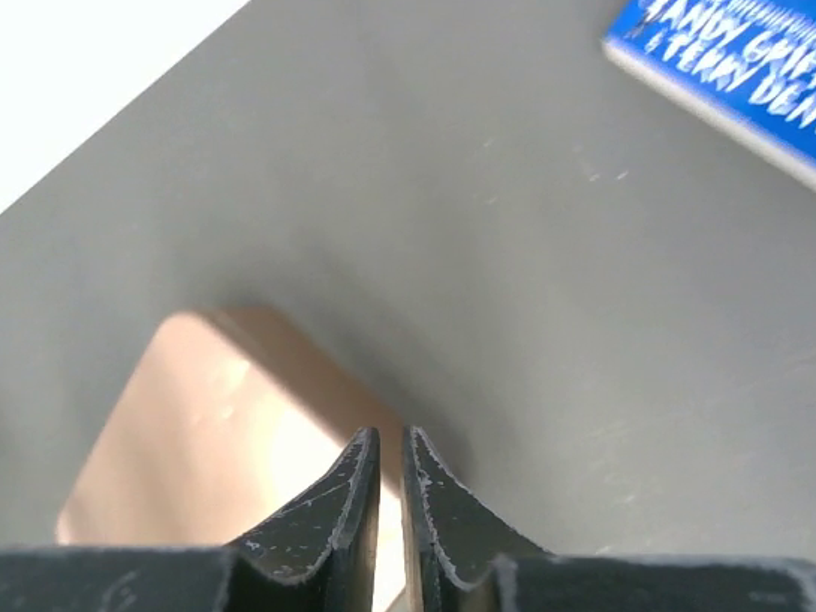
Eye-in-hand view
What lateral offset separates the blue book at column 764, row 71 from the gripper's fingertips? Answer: That's 14.3 centimeters right.
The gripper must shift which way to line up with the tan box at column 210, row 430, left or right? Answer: Left.
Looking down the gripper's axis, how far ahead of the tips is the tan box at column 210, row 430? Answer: 8.3 centimeters more.
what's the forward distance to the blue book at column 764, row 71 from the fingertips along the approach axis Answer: That'd be 14.8 centimeters.
